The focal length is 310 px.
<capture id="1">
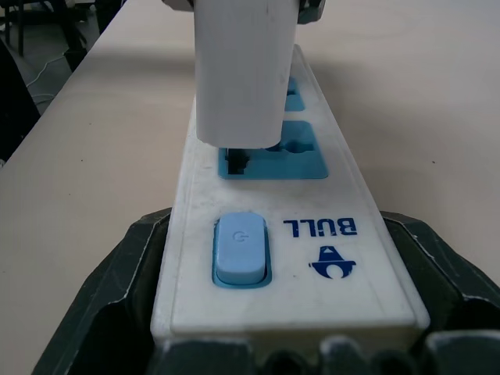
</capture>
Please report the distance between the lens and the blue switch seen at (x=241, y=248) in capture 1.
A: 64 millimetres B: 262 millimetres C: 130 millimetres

A

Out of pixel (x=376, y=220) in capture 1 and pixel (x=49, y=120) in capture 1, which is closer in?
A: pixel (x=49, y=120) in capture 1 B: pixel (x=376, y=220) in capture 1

B

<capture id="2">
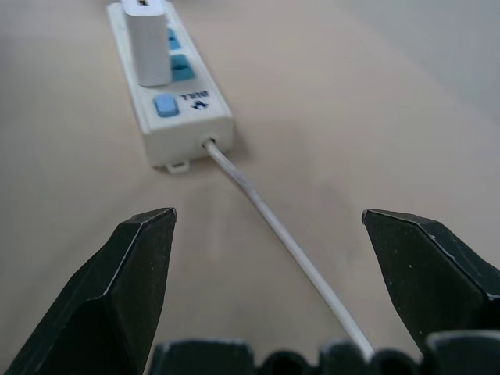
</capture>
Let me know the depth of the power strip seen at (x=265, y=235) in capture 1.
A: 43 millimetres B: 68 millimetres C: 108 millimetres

B

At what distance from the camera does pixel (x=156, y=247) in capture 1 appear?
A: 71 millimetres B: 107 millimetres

A

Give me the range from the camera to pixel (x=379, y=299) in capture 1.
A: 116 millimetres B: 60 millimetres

B

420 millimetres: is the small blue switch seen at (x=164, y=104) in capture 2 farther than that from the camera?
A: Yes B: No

B

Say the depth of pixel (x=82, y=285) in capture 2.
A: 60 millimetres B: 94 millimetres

A

